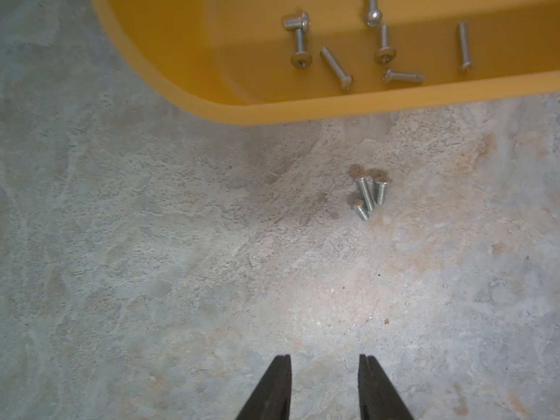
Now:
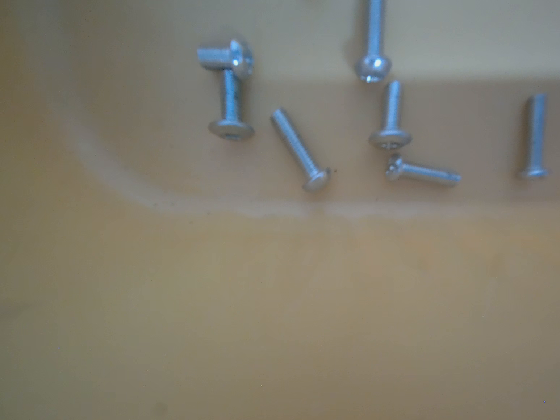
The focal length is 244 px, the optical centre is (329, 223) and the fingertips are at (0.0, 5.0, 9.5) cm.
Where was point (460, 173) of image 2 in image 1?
[423, 74]
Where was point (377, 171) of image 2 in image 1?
[378, 78]
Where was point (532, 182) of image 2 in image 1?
[466, 71]
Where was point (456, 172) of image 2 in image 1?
[421, 74]
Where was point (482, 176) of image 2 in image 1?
[434, 70]
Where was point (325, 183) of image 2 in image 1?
[350, 83]
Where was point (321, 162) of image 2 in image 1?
[347, 73]
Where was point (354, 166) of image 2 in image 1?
[365, 76]
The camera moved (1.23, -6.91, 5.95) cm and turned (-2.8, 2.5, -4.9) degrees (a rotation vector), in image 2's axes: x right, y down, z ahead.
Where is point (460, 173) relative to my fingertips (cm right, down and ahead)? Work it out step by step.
Match in image 1: (423, 74)
Lens distortion: small, but non-square pixels can throw off triangulation
Depth by eye ~ 7.7 cm
Right of the camera = (x - centre x) * depth / focal length = (460 - 329) * 7.7 / 244 = 4.1 cm
Down from the camera = (y - centre y) * depth / focal length = (173 - 223) * 7.7 / 244 = -1.6 cm
From the fingertips = (right, down, depth) - fingertips = (4.1, -1.6, 7.7) - (0.0, 5.0, 9.5) = (4.1, -6.6, -1.8) cm
Would the fingertips close on that exact spot? no
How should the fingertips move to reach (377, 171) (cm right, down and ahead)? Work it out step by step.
Match in image 1: (378, 78)
Lens distortion: small, but non-square pixels can throw off triangulation
Depth by eye ~ 7.6 cm
Right of the camera = (x - centre x) * depth / focal length = (377 - 329) * 7.6 / 244 = 1.5 cm
Down from the camera = (y - centre y) * depth / focal length = (171 - 223) * 7.6 / 244 = -1.6 cm
From the fingertips = (right, down, depth) - fingertips = (1.5, -1.6, 7.6) - (0.0, 5.0, 9.5) = (1.5, -6.6, -1.9) cm
Would the fingertips close on that exact spot? no
